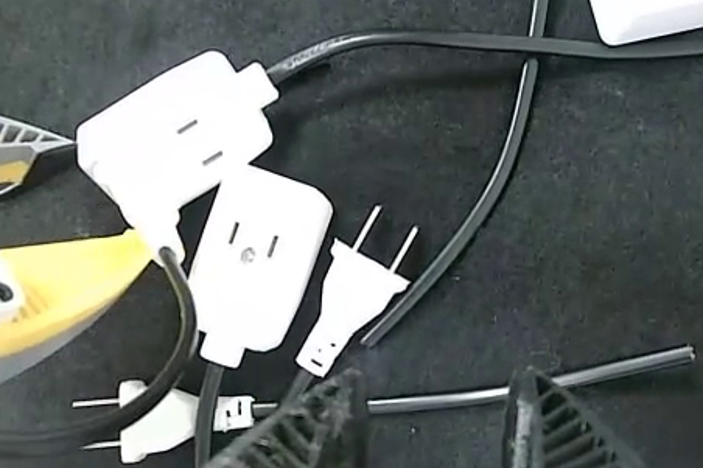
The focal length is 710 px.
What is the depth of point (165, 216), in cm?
19.8
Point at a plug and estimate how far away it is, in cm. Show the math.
Position in the image: (361, 286)
Edge pixels: (329, 270), (377, 314)
Size in pixels = sqrt((377 - 329)**2 + (314 - 270)**2) = 65 px
Real size ~ 1.9 cm
Depth = focal length * real size / size in pixels = 710 * 1.9 / 65 = 20.8 cm
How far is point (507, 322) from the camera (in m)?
0.206
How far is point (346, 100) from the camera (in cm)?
21.4
